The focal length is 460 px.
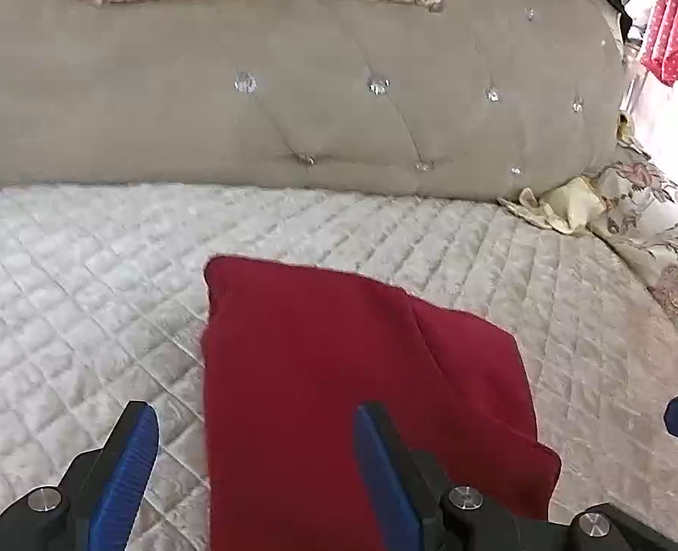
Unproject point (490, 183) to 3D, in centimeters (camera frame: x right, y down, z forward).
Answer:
(22.3, -13.2, 63.1)

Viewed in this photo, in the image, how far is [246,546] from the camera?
0.171 m

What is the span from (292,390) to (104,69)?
1.496ft

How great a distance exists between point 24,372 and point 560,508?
0.396 metres

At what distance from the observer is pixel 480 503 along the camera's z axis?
75mm

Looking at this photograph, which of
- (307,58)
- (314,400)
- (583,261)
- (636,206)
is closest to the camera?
(314,400)

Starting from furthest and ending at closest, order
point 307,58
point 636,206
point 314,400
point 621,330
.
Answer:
1. point 636,206
2. point 307,58
3. point 621,330
4. point 314,400

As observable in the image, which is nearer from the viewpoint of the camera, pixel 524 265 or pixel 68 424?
pixel 68 424

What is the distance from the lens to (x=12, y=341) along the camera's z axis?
0.289 meters

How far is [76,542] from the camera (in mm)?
58

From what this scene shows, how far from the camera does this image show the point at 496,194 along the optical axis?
25.49 inches

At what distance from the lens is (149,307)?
0.352 meters

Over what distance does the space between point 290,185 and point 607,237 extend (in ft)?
1.657

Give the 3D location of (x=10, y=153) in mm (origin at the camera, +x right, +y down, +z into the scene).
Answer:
(-429, -172, 479)

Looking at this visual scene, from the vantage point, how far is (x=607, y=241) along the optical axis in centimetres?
65.1

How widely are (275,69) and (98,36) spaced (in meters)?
0.219

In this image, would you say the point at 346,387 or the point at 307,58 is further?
the point at 307,58

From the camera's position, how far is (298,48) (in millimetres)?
486

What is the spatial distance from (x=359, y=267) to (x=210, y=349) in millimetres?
219

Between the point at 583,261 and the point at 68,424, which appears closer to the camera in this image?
the point at 68,424

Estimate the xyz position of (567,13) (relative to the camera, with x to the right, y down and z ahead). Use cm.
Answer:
(36.8, -39.3, 55.2)

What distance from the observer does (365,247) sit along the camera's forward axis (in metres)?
0.471

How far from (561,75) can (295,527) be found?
2.154 feet
